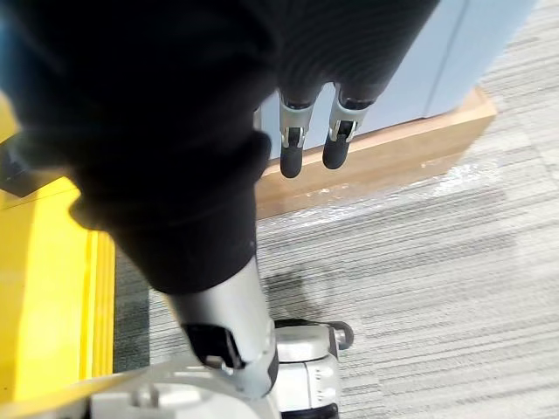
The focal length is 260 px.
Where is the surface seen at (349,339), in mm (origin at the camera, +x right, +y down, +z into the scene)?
(145, 224, 496)

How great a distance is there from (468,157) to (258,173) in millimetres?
662

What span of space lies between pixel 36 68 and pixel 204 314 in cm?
7.8

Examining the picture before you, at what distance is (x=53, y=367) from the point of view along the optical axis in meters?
0.41

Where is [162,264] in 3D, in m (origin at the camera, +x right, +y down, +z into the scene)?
(-0.032, 0.013, 0.076)

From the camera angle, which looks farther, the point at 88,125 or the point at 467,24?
the point at 467,24

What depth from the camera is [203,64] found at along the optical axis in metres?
0.06

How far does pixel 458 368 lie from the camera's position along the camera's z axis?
1.497 feet

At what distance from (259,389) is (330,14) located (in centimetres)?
17.7

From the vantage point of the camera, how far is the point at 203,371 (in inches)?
7.50

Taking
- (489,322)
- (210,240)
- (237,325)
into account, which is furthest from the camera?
(489,322)

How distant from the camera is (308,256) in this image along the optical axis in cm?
56.5

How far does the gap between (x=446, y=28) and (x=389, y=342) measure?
475 millimetres

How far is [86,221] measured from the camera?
69 mm

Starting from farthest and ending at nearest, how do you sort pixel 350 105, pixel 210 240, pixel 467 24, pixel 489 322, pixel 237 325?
pixel 489 322, pixel 467 24, pixel 350 105, pixel 237 325, pixel 210 240

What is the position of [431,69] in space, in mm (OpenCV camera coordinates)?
(188, -178, 313)

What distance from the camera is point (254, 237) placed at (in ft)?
0.29

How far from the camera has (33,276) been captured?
0.46 m

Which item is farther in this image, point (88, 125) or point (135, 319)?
point (135, 319)

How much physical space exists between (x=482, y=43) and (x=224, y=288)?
39.6cm

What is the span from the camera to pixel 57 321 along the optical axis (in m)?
0.43

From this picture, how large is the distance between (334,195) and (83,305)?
0.50 m

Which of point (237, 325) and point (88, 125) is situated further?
point (237, 325)
